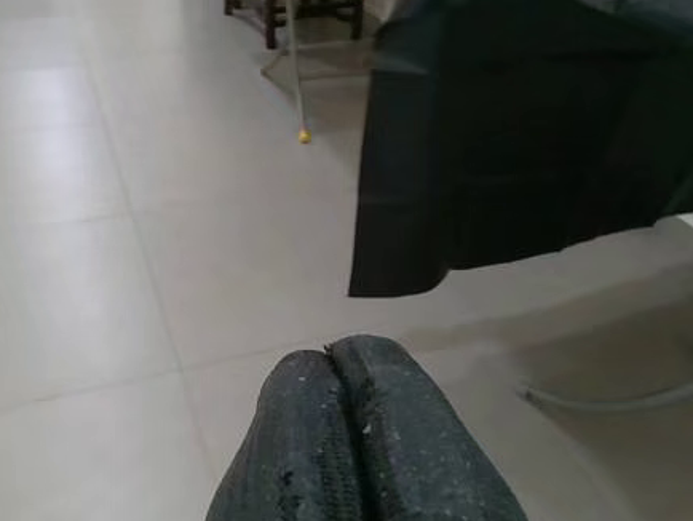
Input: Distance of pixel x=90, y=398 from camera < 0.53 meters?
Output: no
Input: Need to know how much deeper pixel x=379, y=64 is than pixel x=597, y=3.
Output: about 0.258 meters
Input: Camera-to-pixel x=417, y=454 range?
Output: about 0.068 meters
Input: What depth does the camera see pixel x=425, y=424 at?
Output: about 0.072 meters
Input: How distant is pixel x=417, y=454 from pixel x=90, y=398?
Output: about 1.099 meters
